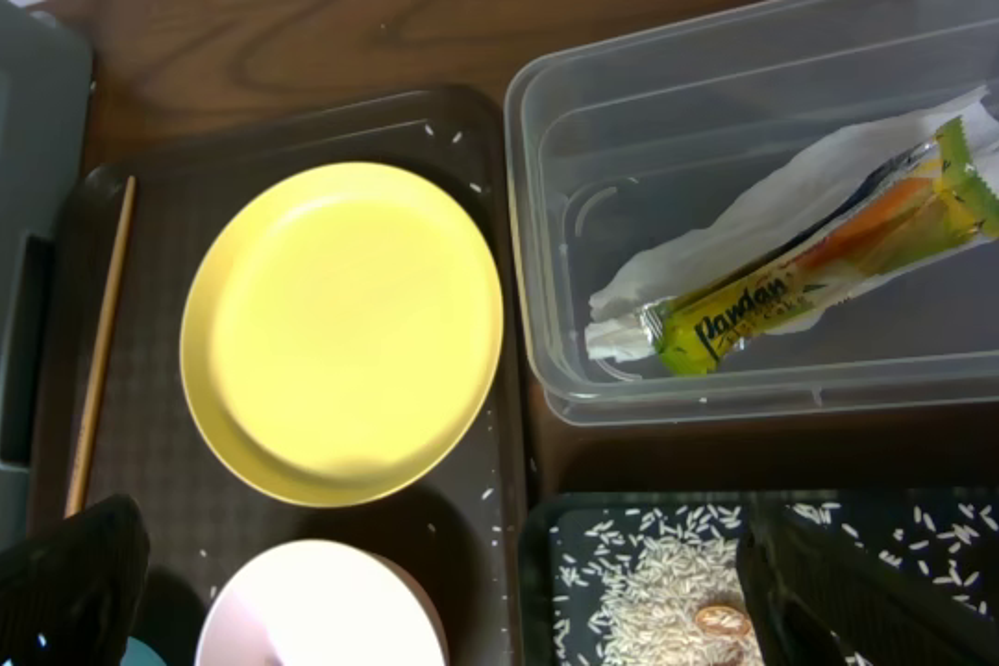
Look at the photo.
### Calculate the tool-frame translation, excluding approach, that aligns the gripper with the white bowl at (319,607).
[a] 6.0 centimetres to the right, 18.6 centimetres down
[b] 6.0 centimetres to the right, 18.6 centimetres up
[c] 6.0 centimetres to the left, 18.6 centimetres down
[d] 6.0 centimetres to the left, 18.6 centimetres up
c

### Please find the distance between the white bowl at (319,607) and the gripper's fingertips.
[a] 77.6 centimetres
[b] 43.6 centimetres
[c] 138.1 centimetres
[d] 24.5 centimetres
d

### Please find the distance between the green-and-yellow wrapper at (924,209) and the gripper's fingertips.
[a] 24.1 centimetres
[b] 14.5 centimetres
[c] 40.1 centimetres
a

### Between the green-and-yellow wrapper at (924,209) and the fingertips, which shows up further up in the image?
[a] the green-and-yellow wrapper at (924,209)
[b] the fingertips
a

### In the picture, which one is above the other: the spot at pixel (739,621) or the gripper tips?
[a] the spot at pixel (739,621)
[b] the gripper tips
b

